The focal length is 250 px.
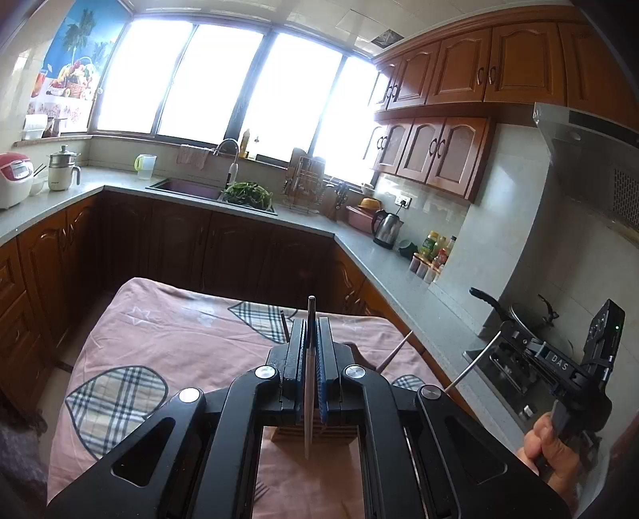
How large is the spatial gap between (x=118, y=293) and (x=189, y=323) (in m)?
0.215

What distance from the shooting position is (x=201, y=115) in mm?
1580

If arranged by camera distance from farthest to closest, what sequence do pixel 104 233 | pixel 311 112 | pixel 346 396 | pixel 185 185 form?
pixel 311 112
pixel 185 185
pixel 104 233
pixel 346 396

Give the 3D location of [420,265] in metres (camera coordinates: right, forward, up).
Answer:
(0.593, 1.199, -0.017)

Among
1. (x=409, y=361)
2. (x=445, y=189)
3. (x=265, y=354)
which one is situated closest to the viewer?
(x=265, y=354)

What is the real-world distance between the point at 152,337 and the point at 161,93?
1.986m

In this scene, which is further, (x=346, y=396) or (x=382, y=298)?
(x=382, y=298)

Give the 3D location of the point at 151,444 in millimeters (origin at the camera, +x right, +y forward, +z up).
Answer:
(-41, 41, -48)

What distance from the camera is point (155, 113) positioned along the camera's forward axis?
1442mm

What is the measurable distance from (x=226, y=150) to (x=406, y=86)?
51.28 inches

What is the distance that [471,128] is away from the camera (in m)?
0.840

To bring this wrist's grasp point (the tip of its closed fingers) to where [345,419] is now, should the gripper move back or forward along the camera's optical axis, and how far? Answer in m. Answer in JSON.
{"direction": "back", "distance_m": 0.067}

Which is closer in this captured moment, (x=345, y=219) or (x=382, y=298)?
(x=382, y=298)

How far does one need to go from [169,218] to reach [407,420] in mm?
1398

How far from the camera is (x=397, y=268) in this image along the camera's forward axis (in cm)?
122.5

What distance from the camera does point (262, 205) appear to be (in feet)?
4.817

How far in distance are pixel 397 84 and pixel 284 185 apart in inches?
42.39

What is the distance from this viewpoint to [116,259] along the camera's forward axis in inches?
46.47

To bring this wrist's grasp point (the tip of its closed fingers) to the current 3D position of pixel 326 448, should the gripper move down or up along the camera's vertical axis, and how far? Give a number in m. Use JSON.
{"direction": "down", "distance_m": 0.274}

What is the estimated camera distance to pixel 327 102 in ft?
5.733

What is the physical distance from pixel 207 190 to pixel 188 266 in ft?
1.752

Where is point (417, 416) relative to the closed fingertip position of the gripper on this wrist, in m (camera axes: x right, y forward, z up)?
(0.033, -0.072, -0.012)

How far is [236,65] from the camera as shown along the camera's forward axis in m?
1.454

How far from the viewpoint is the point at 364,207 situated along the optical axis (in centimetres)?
182.7

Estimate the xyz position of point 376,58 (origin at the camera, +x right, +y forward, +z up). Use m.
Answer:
(0.574, 1.474, 1.692)

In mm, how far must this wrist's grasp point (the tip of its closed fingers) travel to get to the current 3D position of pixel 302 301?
1486

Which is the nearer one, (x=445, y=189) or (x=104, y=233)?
(x=445, y=189)
